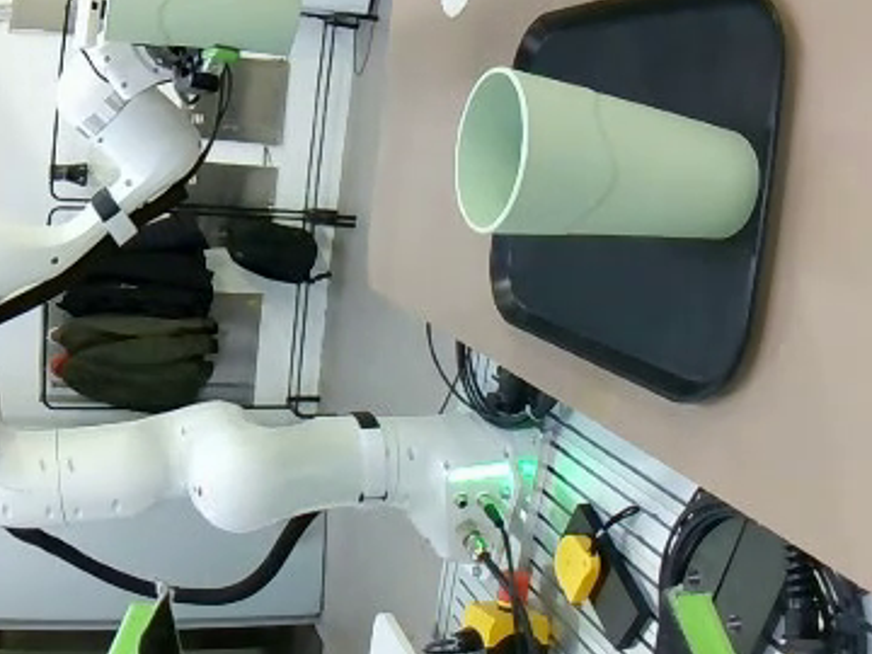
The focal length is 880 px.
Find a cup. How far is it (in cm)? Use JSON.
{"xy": [555, 161], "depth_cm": 41.5}
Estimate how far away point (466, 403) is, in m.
1.092
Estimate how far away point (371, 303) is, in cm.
391.4
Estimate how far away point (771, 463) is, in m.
0.461
